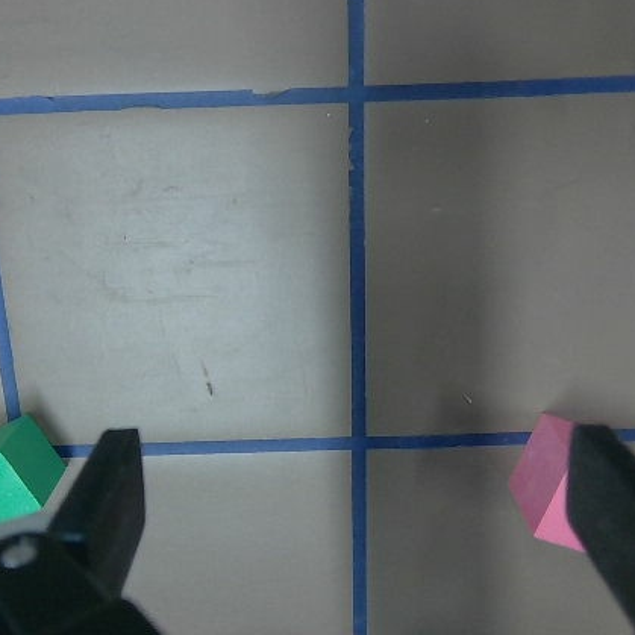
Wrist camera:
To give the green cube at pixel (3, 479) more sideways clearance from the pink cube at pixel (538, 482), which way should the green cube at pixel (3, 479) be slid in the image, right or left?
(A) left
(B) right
(A) left
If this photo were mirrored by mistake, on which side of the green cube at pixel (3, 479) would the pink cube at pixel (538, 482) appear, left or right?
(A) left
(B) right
(A) left
